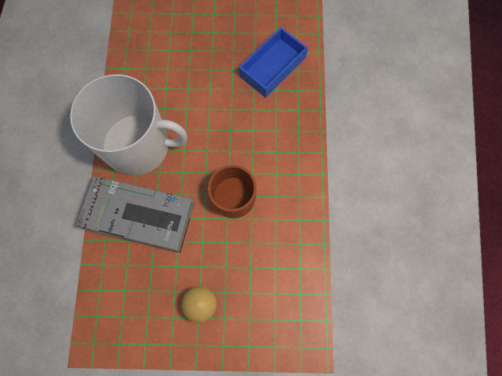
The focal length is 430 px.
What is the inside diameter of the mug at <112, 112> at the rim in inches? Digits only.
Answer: 4
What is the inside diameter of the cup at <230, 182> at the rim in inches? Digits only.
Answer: 2
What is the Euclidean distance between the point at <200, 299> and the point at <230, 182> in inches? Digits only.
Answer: 6
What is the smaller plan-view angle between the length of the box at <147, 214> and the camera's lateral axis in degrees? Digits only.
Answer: 14
